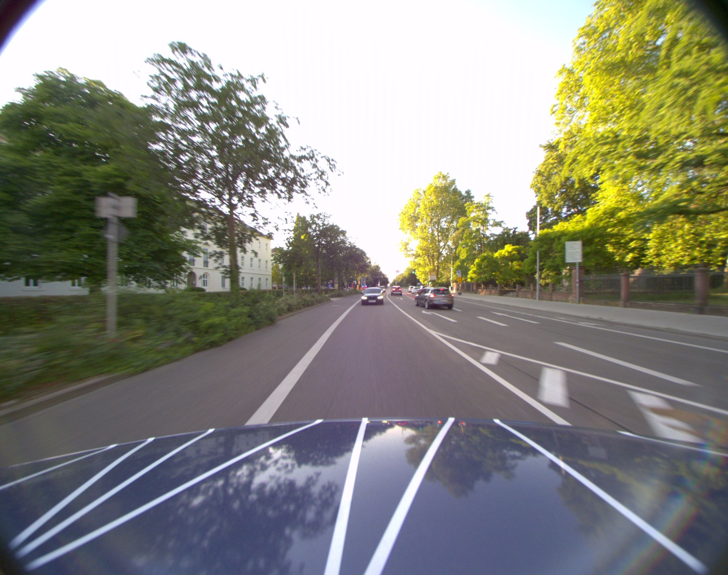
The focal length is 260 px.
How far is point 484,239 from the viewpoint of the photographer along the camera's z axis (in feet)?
148

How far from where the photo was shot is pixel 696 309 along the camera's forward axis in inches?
447

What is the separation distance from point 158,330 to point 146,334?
30cm

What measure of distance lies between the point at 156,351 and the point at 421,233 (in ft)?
183

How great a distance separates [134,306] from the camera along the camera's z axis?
6563mm

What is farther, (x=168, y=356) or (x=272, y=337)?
(x=272, y=337)

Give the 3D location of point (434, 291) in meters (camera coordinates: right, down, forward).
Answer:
(4.32, 0.07, 15.93)

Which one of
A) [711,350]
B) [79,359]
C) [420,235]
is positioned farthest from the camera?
[420,235]

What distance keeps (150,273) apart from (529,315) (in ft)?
66.8

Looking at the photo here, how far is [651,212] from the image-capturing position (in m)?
13.2

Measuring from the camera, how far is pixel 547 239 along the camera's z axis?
72.6 feet

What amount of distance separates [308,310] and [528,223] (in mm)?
47548

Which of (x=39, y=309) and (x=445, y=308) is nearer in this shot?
(x=39, y=309)

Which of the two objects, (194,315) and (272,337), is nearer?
(194,315)

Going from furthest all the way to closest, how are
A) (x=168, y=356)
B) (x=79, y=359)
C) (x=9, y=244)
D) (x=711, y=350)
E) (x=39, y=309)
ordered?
1. (x=9, y=244)
2. (x=39, y=309)
3. (x=711, y=350)
4. (x=168, y=356)
5. (x=79, y=359)

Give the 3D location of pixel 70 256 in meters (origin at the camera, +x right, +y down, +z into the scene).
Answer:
(-12.26, -1.41, 10.61)

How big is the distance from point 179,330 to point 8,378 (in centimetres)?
335

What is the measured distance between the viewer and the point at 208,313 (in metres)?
7.42

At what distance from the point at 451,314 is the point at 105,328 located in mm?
14074

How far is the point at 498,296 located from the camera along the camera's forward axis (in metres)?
30.9

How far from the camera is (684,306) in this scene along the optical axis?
12002mm

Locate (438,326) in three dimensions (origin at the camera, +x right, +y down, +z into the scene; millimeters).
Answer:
(2817, 1414, 9923)

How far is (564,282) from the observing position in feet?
81.9
